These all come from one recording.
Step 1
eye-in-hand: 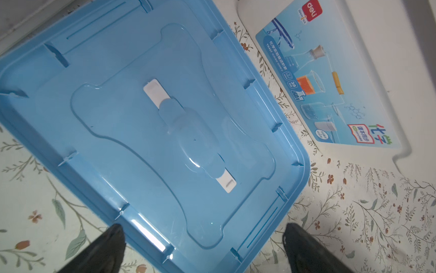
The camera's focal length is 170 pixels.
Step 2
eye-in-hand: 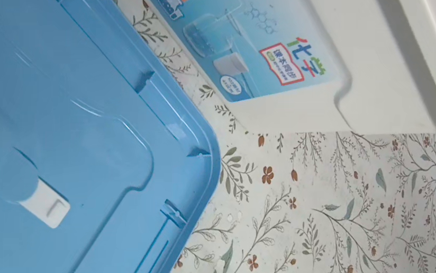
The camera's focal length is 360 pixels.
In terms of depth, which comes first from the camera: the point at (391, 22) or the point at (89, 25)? point at (391, 22)
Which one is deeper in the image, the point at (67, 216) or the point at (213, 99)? point at (213, 99)
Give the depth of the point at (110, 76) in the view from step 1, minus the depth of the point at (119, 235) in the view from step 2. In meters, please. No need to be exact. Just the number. -0.06
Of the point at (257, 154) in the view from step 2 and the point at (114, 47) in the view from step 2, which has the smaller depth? point at (114, 47) in the view from step 2
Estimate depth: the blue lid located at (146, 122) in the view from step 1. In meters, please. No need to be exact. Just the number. 0.19
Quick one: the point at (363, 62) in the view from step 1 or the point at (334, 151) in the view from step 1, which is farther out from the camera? point at (334, 151) in the view from step 1
